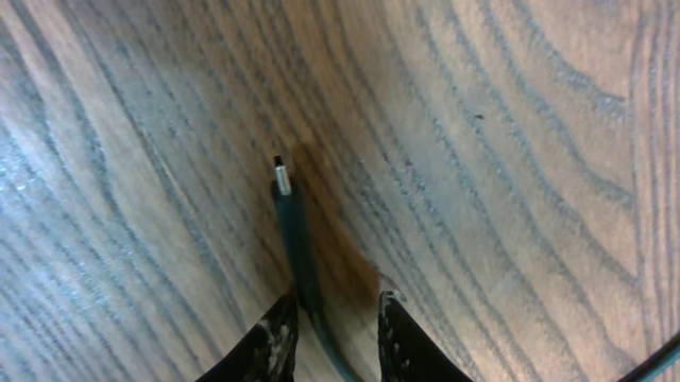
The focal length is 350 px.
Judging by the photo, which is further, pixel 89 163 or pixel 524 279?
pixel 524 279

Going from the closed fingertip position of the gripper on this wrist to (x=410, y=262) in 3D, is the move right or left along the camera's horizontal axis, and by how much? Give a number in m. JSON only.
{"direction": "right", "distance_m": 0.021}

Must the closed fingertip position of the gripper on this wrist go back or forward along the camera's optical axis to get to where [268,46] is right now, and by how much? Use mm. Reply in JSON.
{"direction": "back", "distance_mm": 19}

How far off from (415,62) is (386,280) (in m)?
0.06

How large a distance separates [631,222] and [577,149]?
0.120ft

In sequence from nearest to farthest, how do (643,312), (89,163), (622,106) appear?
(89,163), (622,106), (643,312)

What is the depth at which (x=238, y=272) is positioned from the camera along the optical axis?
0.296 ft

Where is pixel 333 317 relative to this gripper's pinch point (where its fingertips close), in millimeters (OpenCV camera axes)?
(-1, 3, 5)

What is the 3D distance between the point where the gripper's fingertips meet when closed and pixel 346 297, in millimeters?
5

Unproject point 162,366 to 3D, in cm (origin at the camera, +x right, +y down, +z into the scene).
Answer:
(-4.9, 4.8, 9.4)

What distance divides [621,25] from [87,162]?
137 mm

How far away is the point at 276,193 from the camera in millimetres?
86

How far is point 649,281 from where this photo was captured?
4.75 inches

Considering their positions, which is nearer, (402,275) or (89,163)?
(89,163)

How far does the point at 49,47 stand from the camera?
6.8 centimetres

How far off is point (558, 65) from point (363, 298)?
83 millimetres

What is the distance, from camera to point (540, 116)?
94mm

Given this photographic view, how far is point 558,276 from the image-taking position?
11.2 centimetres

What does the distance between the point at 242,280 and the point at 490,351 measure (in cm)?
8.6

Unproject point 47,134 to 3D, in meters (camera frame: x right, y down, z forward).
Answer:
(-0.063, -0.012, 0.073)

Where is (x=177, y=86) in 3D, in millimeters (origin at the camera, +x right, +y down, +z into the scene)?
(-36, -23, 75)

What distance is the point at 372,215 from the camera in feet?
0.30

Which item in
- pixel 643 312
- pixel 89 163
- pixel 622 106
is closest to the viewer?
pixel 89 163

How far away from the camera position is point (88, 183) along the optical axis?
0.253 ft

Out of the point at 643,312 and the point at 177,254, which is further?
the point at 643,312

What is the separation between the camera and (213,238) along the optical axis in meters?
0.09

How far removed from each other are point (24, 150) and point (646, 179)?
16.7 cm
